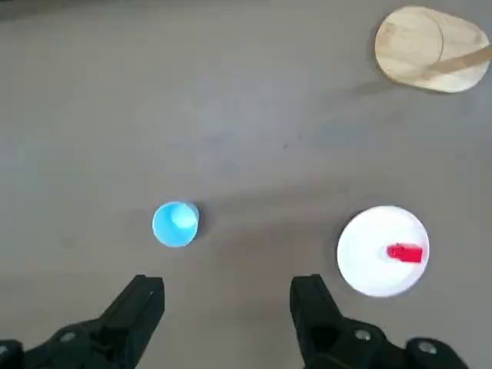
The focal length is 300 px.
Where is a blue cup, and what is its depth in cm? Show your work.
Pixel: (174, 222)
Endpoints: (175, 201), (175, 247)
Apparent size = 247 − 201 = 46 px
Real size ≈ 8.5 cm
Distance from the camera = focal length × real size / apparent size = 300 × 8.5 / 46 = 55.4 cm
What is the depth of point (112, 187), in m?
0.58
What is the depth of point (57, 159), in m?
0.57
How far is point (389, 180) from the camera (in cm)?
58.4
